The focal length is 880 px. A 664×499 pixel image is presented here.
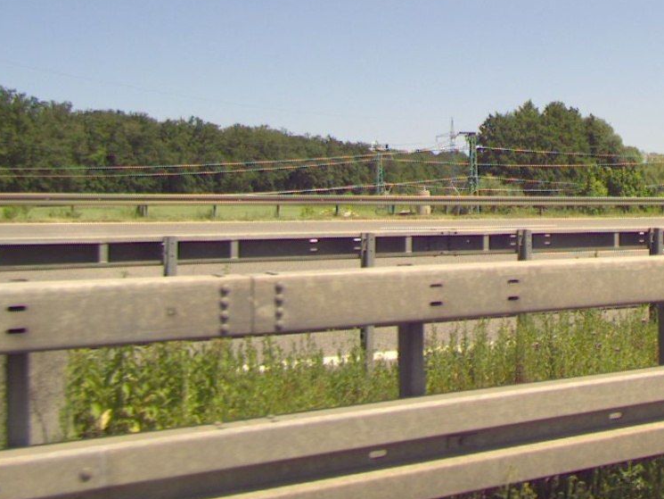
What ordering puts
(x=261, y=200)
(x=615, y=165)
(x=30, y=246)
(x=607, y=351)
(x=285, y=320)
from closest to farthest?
(x=285, y=320) → (x=607, y=351) → (x=30, y=246) → (x=261, y=200) → (x=615, y=165)

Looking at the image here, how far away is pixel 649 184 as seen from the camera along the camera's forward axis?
39.5 m

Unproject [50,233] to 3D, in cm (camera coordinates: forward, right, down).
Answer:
(550, -162, -11)

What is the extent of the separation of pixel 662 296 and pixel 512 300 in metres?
0.89

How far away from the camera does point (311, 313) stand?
9.66ft

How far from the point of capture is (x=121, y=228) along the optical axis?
5.67 metres

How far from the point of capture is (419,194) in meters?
29.8

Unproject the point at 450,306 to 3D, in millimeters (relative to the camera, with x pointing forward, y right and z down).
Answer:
(3147, 430, 195)

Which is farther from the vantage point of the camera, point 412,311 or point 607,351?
point 607,351

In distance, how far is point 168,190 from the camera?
2684cm

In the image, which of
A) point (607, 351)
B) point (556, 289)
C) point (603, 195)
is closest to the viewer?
point (556, 289)

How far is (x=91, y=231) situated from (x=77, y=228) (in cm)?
9

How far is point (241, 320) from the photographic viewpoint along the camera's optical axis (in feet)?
9.53

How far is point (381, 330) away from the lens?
323cm

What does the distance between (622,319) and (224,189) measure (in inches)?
881

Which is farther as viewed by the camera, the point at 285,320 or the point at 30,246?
the point at 30,246

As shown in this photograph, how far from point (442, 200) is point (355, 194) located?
3465 millimetres

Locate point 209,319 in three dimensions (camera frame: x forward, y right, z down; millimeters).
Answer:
(2849, -367, 203)

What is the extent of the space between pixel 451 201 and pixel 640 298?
3018 centimetres

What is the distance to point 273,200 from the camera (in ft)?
93.0

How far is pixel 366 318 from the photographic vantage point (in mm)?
3073

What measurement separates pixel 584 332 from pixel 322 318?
3.22m
